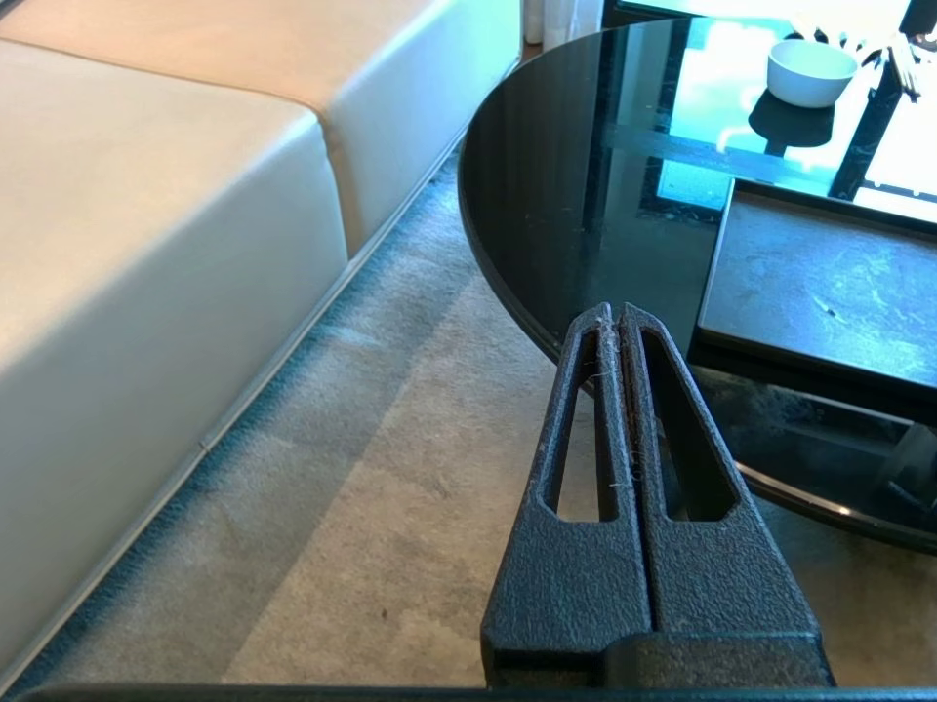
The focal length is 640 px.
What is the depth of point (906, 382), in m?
0.487
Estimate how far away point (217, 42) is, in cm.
91.5
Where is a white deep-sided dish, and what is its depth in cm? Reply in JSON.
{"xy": [814, 66], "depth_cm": 86.9}
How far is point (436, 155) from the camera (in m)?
1.225
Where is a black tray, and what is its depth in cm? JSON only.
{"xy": [892, 313], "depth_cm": 55.5}
